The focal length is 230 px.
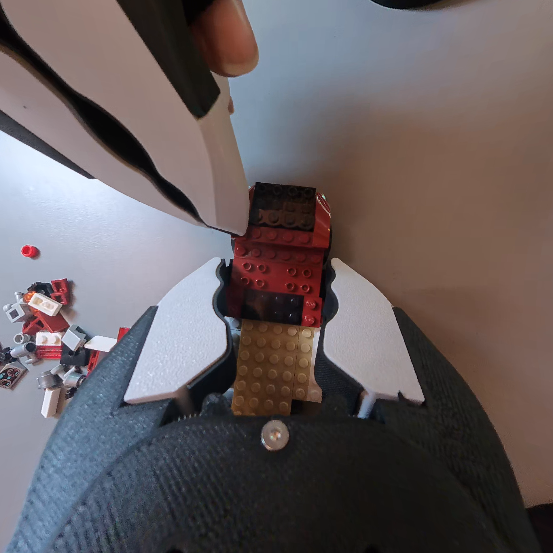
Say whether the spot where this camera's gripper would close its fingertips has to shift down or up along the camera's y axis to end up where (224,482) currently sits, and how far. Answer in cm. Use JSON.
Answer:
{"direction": "down", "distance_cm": 4.7}

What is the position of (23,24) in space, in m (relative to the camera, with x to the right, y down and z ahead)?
(-0.054, -0.054, 0.049)

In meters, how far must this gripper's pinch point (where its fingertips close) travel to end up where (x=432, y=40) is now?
0.187

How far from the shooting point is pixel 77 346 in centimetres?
14.1

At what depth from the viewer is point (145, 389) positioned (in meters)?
0.062

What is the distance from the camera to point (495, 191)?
0.150 meters

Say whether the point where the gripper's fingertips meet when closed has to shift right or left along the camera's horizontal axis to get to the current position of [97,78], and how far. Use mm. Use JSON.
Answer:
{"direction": "left", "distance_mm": 43}

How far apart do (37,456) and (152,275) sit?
13.3 centimetres

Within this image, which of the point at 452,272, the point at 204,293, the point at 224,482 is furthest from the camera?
the point at 452,272

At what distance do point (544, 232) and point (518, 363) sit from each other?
84 mm

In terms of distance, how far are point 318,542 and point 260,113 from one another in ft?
0.648

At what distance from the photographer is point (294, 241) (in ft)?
0.383

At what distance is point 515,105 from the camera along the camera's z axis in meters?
0.154

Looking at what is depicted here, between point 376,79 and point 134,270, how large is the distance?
0.682ft

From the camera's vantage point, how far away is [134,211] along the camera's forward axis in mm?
156

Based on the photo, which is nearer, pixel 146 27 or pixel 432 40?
pixel 146 27

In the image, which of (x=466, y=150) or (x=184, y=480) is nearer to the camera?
(x=184, y=480)

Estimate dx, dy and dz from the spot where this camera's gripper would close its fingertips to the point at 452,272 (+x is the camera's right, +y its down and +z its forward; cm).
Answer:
(11.2, 0.7, 0.3)

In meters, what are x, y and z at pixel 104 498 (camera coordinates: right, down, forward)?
(-0.030, 0.039, 0.041)

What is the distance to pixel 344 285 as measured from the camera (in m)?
0.103

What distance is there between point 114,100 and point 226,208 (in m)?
0.044

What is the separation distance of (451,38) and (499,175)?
0.331 feet

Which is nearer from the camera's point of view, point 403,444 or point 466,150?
point 403,444

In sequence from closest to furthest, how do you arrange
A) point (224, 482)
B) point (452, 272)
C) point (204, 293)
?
point (224, 482)
point (204, 293)
point (452, 272)

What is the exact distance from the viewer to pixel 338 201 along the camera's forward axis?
0.153 meters

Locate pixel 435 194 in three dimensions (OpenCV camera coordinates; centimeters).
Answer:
(10.4, -5.3, 15.2)

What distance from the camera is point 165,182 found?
9.0 centimetres
